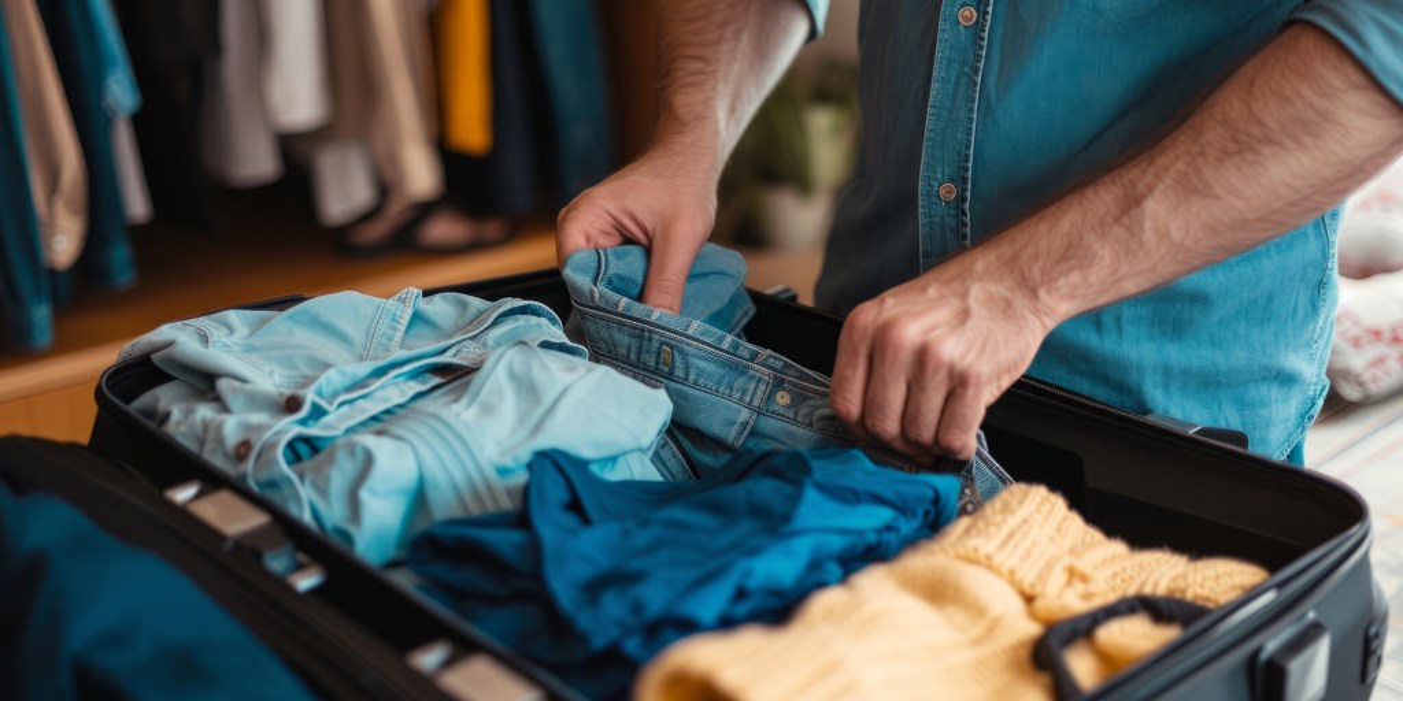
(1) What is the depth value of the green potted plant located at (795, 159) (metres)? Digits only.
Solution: 2.02
